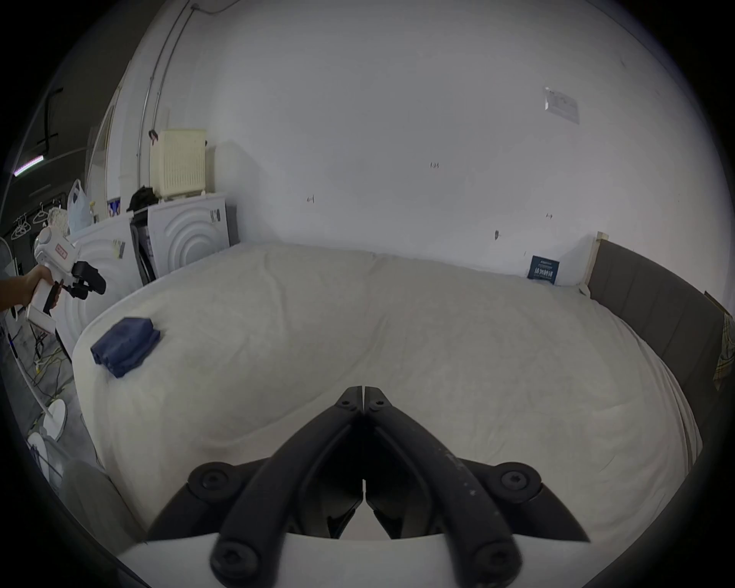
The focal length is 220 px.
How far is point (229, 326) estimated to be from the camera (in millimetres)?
440

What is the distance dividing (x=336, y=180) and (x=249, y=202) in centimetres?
65.7

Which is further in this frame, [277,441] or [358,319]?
[358,319]

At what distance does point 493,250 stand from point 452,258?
0.699 ft

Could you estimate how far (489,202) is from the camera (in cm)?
85.2

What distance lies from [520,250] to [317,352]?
3.389 ft

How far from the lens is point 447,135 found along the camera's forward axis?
2.560 ft

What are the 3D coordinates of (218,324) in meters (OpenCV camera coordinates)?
(-0.365, 0.071, 0.446)

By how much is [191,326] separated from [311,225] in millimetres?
883

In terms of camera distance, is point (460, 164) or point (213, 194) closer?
point (460, 164)

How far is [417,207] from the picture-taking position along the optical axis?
0.96 meters

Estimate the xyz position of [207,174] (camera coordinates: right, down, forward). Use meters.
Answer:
(-1.252, -0.938, 1.223)

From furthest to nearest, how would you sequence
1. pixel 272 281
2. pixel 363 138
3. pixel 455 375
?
pixel 363 138 → pixel 272 281 → pixel 455 375

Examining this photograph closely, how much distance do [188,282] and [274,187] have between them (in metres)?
0.78

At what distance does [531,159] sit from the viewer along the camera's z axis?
69.4cm

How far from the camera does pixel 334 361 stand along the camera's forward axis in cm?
37.8

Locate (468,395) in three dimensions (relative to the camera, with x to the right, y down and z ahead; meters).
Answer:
(0.168, 0.168, 0.313)

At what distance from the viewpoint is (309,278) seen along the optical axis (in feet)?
2.30

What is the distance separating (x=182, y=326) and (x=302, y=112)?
1.20 m

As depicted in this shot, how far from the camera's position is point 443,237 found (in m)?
0.99

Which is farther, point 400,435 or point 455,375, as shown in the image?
point 455,375

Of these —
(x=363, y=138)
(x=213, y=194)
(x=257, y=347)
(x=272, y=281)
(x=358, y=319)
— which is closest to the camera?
(x=257, y=347)

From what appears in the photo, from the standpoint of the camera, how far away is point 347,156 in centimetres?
95.2
